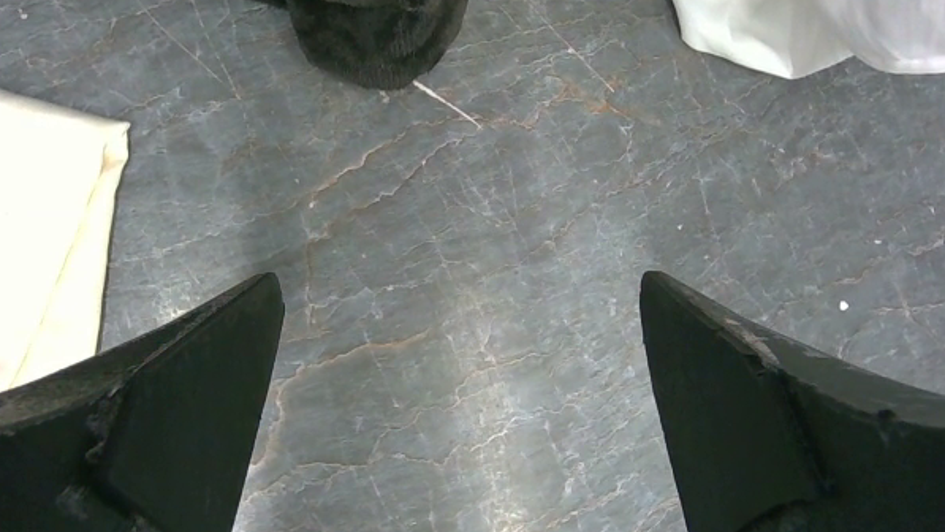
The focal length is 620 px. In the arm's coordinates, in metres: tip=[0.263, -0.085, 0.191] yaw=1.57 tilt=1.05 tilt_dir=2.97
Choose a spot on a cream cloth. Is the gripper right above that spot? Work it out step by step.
Cream cloth: pixel (37, 165)
Spot straight below the gripper: (362, 288)
Gap right in the picture ≈ -0.149 m
Gap up in the picture ≈ 0.056 m
Picture right, in the arm's axes = (cos(yaw), sin(yaw)) = (cos(1.57), sin(1.57)) = (0.001, 1.000)
Picture up, in the arm's axes = (-sin(yaw), cos(yaw)) = (-1.000, 0.001)
Move = gap right × picture right + gap up × picture up = -0.149 × (0.001, 1.000) + 0.056 × (-1.000, 0.001) = (-0.056, -0.149) m
New position = tip + move = (0.263, -0.085) + (-0.056, -0.149) = (0.207, -0.234) m
Length of the move = √((-0.056)² + (-0.149)²) = 0.159 m
Lined up (within 0.02 m)? 0.159 ≥ 0.02, so no
